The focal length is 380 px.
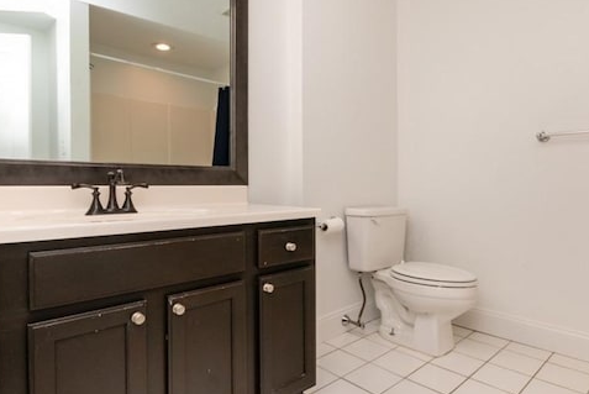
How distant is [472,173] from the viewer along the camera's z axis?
219cm

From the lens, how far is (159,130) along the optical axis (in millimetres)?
1604

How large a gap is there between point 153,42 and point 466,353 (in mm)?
2086

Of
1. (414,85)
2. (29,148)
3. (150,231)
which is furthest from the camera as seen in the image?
(414,85)

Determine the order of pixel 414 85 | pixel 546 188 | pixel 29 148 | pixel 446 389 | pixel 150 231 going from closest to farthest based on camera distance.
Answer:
pixel 150 231 → pixel 29 148 → pixel 446 389 → pixel 546 188 → pixel 414 85

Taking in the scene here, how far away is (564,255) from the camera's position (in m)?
1.85

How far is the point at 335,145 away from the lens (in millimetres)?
2130

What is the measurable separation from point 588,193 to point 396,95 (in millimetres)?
1277

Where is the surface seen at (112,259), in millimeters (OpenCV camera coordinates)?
(-454, 156, 993)

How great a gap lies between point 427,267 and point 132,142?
156 cm

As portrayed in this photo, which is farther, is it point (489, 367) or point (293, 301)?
point (489, 367)

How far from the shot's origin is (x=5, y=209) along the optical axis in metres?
1.24

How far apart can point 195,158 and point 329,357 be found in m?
1.17

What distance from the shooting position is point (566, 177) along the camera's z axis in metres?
1.82

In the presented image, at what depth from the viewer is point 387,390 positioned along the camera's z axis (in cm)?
159

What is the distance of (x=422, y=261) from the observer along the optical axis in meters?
2.43

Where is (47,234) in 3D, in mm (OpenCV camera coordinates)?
(-555, 81, 899)

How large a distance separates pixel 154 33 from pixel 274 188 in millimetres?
888

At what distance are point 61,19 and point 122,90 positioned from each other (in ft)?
0.99

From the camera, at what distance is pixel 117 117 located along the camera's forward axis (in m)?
1.50

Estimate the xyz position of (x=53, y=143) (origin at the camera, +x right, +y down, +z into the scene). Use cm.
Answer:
(-82, -19, 135)

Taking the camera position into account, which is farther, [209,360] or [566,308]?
[566,308]
